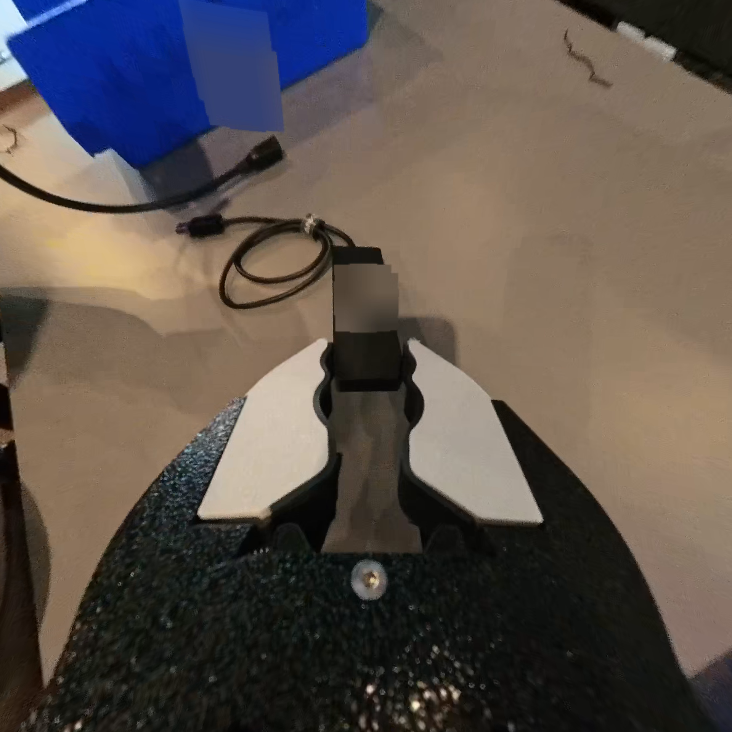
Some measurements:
Q: Is the surface at [547, 244] nearer to the point the photo was taken from than the hub at pixel [366, 366]? Answer yes or no.
A: No
Q: Of the surface at [133, 148] and the surface at [503, 339], which lies nearer to the camera?
A: Between the surface at [503, 339] and the surface at [133, 148], the nearer to the camera turns out to be the surface at [503, 339].
Q: What's the camera's distance to the surface at [248, 351]?
A: Along the camera's viewing axis, the surface at [248, 351] is 21.5 cm out.
Q: ok so the surface at [19, 543] and the surface at [26, 287], which one is further away from the camera in this shot
A: Between the surface at [19, 543] and the surface at [26, 287], the more distant from the lens is the surface at [26, 287].
Q: What's the camera depth reading for the surface at [377, 545]?
A: The distance between the lens and the surface at [377, 545] is 16.5 cm.
Q: Can you estimate how far the hub at pixel [366, 366] is from the surface at [19, 543]?
A: The surface at [19, 543] and the hub at pixel [366, 366] sit about 25.1 cm from each other.
